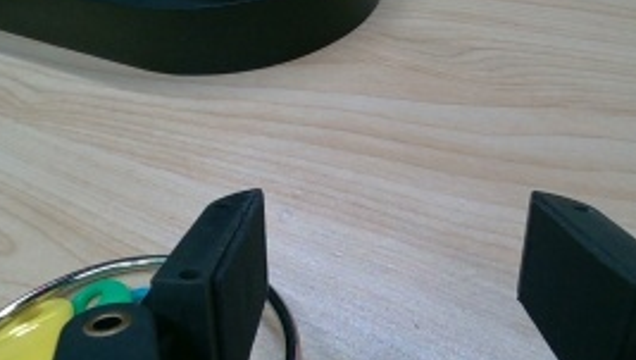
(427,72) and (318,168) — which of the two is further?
(427,72)

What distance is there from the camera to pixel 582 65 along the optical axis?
20.5 centimetres

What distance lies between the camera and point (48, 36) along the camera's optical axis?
24.9 centimetres

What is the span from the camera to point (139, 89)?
0.220 metres

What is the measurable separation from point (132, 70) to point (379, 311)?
15.8 cm

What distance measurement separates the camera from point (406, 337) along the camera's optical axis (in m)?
0.131

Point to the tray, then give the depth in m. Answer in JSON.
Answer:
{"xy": [206, 8], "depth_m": 0.201}

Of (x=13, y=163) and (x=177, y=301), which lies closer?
(x=177, y=301)

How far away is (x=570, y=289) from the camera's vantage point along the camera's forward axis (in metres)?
0.082

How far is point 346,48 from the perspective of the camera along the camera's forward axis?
0.228m

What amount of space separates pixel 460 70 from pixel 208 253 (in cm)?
16.0

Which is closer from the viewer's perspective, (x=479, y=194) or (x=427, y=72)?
(x=479, y=194)

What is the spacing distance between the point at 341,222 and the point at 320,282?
2.2 cm

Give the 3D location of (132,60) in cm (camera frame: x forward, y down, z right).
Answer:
(22.9, -5.0, -7.9)

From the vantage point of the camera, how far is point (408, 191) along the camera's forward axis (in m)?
0.166

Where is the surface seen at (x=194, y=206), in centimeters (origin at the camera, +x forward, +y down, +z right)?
(17.1, 0.9, -4.0)

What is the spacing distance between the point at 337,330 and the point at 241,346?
0.056m

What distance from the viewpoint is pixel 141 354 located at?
2.46 inches

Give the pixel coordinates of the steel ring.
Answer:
(282,344)
